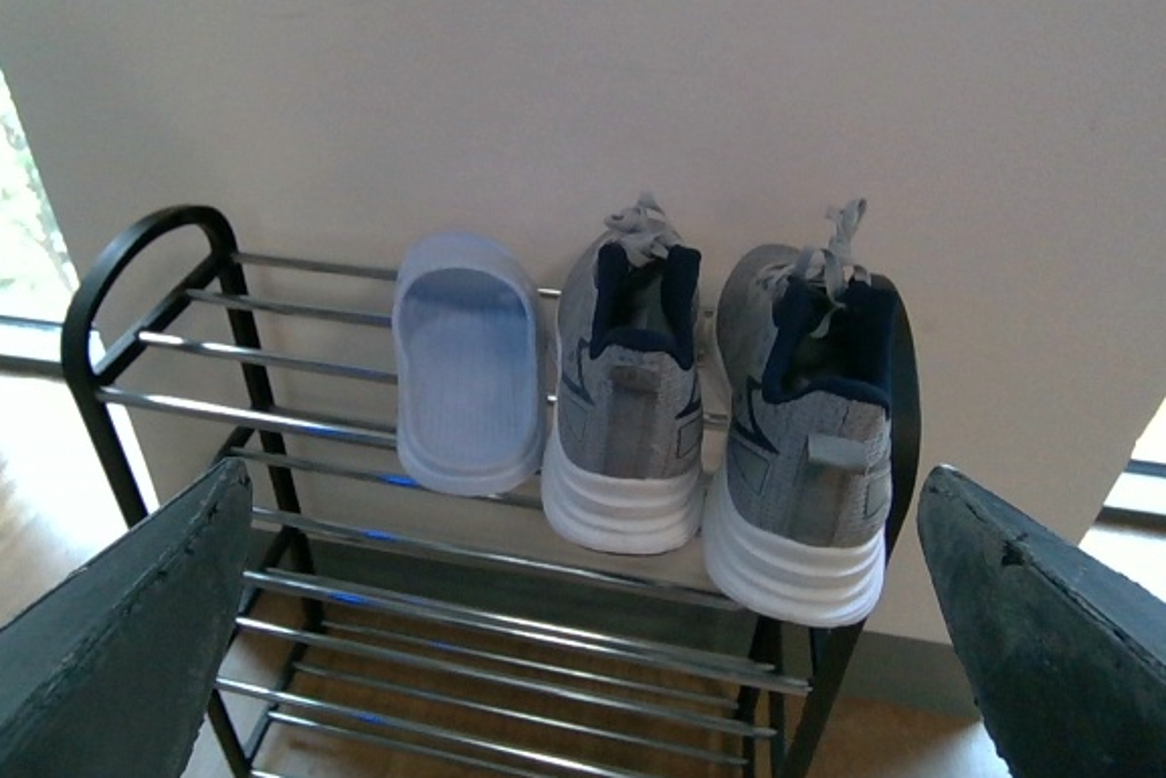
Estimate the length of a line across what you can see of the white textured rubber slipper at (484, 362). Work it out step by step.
Real span: about 8.7 cm
Opposite edges: (396, 366), (537, 361)
Span in the image = sqrt((537 - 396)^2 + (366 - 361)^2) = 141 px
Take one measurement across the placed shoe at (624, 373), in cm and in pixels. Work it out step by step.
Real span: about 6.7 cm
Opposite edges: (560, 372), (696, 375)
Span in the image = sqrt((696 - 560)^2 + (375 - 372)^2) = 136 px
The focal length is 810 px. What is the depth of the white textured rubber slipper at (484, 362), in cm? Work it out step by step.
Distance from the camera = focal length * real span / span in the image = 810 * 8.7 / 141 = 50.0 cm
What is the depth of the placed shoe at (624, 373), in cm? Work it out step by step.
Distance from the camera = focal length * real span / span in the image = 810 * 6.7 / 136 = 39.9 cm
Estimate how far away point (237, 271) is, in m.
0.630
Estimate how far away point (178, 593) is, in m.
0.080
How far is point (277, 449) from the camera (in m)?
0.756
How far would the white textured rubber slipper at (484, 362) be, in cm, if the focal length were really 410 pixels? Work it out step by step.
Distance from the camera = focal length * real span / span in the image = 410 * 8.7 / 141 = 25.3 cm
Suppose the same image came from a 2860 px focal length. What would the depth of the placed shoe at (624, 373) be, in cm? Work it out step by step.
Distance from the camera = focal length * real span / span in the image = 2860 * 6.7 / 136 = 140.9 cm
